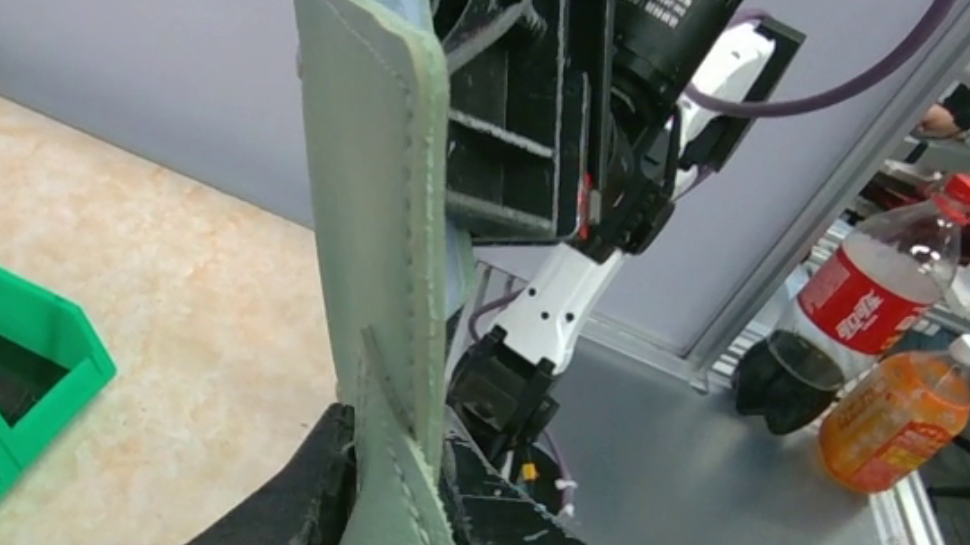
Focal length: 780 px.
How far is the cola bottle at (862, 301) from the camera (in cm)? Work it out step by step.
Real size ≈ 10.1 cm
Opposite edges: (824, 263), (898, 337)
Size in pixels = √((898 - 824)² + (337 - 263)²) = 105 px
Depth = focal length · real size / size in pixels = 780 · 10.1 / 105 = 75.0 cm
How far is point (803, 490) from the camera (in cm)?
85.7
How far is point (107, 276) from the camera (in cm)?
76.3
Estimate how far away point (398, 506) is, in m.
0.090
